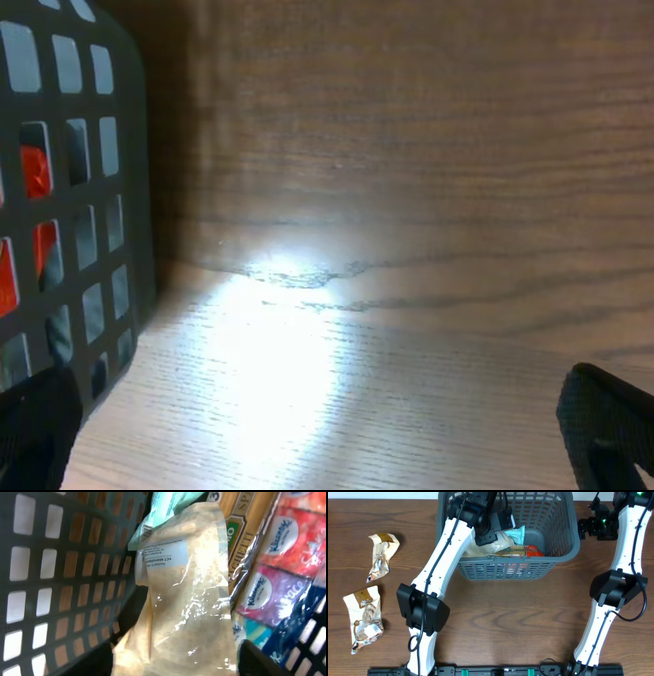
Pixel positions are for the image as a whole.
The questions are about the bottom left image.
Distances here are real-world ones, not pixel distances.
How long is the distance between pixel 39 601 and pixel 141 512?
0.179 m

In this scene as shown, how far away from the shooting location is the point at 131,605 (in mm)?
315

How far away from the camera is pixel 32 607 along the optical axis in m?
0.177

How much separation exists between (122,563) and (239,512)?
170 mm

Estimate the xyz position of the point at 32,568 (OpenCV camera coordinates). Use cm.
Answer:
(-12.0, -1.4, 16.8)

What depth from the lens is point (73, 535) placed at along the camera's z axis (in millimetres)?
194

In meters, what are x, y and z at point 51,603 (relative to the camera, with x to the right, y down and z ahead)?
(-0.117, 0.021, 0.193)

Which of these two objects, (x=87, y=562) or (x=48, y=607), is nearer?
(x=48, y=607)

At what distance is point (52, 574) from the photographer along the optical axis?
0.186 meters

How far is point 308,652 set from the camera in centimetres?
18.4

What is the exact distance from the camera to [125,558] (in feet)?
0.901

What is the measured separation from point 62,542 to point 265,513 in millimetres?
223

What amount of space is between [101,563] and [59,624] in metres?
0.088

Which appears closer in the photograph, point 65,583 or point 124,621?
point 65,583

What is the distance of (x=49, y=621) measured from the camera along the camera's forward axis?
0.640ft

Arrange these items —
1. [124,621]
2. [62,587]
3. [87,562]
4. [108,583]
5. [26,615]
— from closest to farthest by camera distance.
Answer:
1. [26,615]
2. [62,587]
3. [87,562]
4. [108,583]
5. [124,621]

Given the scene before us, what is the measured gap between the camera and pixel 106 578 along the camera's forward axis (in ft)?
0.830
